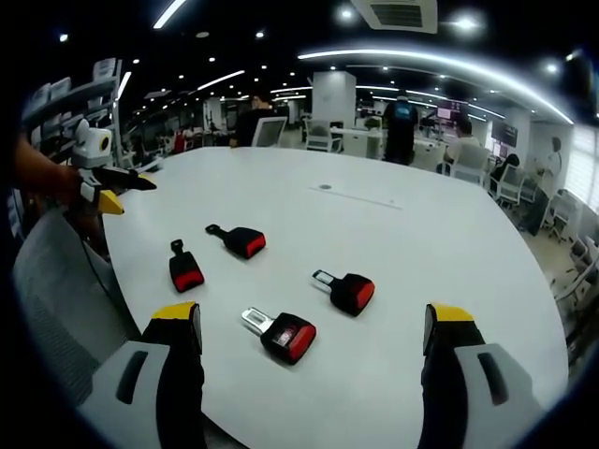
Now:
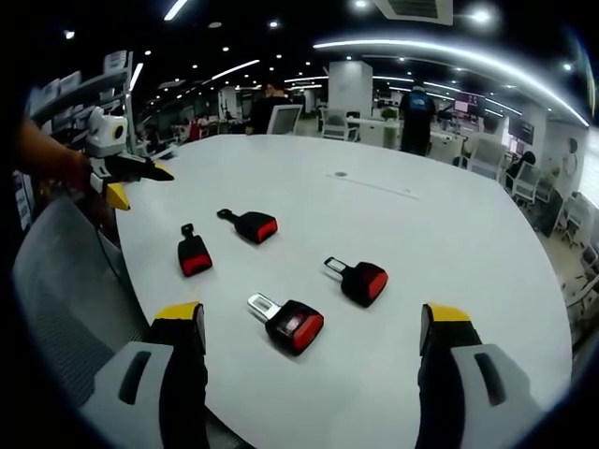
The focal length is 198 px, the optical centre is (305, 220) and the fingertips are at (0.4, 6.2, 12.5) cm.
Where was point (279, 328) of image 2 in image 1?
[274, 340]
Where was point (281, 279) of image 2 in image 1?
[272, 293]
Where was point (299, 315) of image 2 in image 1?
[293, 327]
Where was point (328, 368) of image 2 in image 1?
[322, 375]
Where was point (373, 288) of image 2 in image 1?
[361, 298]
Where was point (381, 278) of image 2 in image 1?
[368, 288]
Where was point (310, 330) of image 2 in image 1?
[303, 341]
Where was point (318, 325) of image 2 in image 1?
[311, 335]
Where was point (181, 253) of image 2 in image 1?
[172, 268]
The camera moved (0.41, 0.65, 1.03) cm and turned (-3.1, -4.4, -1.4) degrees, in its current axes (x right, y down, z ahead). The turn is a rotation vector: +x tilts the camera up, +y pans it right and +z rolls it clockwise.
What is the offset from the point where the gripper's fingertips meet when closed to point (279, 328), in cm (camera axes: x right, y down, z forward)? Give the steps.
In image 1: (274, 340)
Lens distortion: too large to triangulate
Estimated depth ~ 17.3 cm
Right of the camera ~ -2.5 cm
Down from the camera ~ 10.6 cm
Offset = (right, down, depth) - fingertips = (-2.5, 10.6, 17.3) - (0.4, 6.2, 12.5) = (-2.9, 4.4, 4.8) cm
Would the fingertips close on that exact spot? no
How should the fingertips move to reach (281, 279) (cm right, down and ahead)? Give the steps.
In image 1: (272, 293)
Lens distortion: small
Without the rotation = (272, 293) rotated by (3.1, 4.4, 1.4) degrees = (286, 280)
Parallax in x = 286 - 281 = 5 px, too small to triangulate
Estimated depth ~ 26.4 cm
Right of the camera ~ -3.4 cm
Down from the camera ~ 8.1 cm
Offset = (right, down, depth) - fingertips = (-3.4, 8.1, 26.4) - (0.4, 6.2, 12.5) = (-3.8, 1.9, 13.9) cm
Would the fingertips close on that exact spot? no
